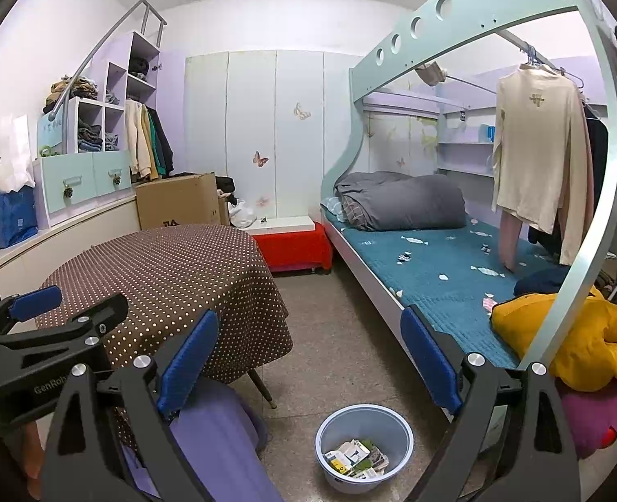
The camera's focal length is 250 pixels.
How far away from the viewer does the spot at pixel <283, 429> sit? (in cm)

75.3 cm.

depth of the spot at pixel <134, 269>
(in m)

0.424 m.

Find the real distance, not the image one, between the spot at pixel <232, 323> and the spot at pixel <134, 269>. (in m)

0.242 m.

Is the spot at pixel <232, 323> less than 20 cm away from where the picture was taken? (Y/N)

N.

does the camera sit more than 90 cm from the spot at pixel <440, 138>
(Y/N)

Y.

